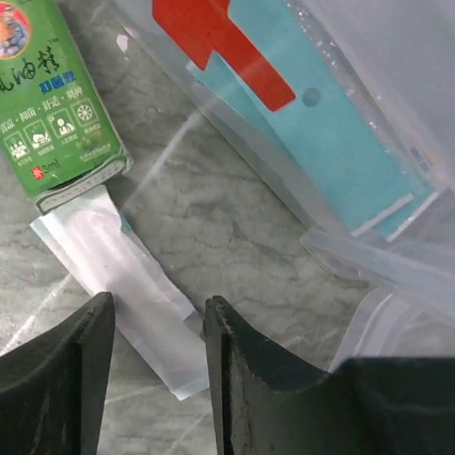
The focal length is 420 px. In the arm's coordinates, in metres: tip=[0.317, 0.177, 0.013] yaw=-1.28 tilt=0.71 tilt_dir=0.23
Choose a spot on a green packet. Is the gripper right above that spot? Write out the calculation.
Green packet: pixel (12, 46)
Going straight down, the gripper lands at: (166, 297)
Error right in the picture ≈ -0.044 m
Error up in the picture ≈ 0.078 m
Picture right, in the arm's axes = (cos(yaw), sin(yaw)) = (cos(-1.28), sin(-1.28)) = (0.287, -0.958)
Picture up, in the arm's axes = (-sin(yaw), cos(yaw)) = (0.958, 0.287)
Move = error right * picture right + error up * picture up = -0.044 * (0.287, -0.958) + 0.078 * (0.958, 0.287) = (0.062, 0.065) m
New position = tip + move = (0.317, 0.177) + (0.062, 0.065) = (0.379, 0.242) m
Length of the move = sqrt(0.062^2 + 0.065^2) = 0.090 m
Lined up (within 0.02 m)? 0.090 >= 0.02, so no
